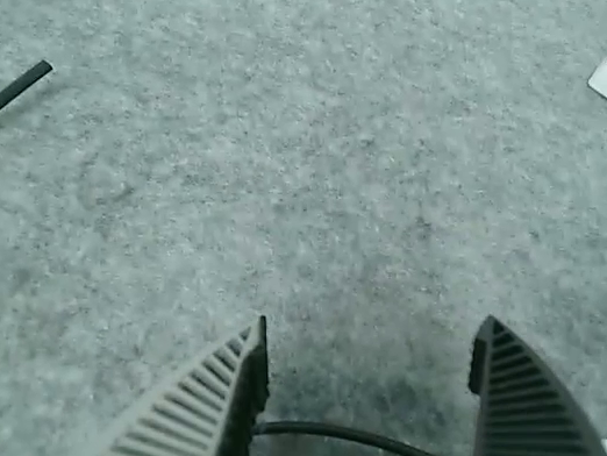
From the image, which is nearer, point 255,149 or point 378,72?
point 255,149

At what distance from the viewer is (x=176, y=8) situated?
0.916ft

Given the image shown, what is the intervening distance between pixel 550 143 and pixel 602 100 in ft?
0.224

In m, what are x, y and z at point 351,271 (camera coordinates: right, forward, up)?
(0.020, 0.214, -0.018)

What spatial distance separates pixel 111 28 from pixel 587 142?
26.2cm

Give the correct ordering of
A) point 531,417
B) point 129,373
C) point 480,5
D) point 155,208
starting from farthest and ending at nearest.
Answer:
point 480,5
point 155,208
point 129,373
point 531,417

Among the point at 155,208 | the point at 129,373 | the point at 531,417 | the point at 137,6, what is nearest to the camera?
the point at 531,417

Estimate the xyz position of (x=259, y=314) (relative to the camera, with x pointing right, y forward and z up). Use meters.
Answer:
(-0.016, 0.195, -0.032)

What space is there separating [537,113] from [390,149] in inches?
4.17

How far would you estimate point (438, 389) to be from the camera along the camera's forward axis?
0.194m

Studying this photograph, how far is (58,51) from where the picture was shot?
244 mm

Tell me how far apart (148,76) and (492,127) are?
0.590ft

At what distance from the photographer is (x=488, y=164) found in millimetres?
269

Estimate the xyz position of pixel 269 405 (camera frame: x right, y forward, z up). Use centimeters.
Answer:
(-1.2, 17.8, -6.0)

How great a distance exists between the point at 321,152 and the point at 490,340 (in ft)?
0.494

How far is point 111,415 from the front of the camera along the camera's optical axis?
16.5 cm

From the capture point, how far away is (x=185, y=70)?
0.256 meters

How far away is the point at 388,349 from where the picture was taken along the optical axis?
0.652ft

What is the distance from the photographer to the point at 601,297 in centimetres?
23.7

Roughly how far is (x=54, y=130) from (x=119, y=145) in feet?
0.085

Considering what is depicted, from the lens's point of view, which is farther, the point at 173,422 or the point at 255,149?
the point at 255,149

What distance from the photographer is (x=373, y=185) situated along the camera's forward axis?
244 millimetres

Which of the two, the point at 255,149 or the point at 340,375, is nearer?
the point at 340,375
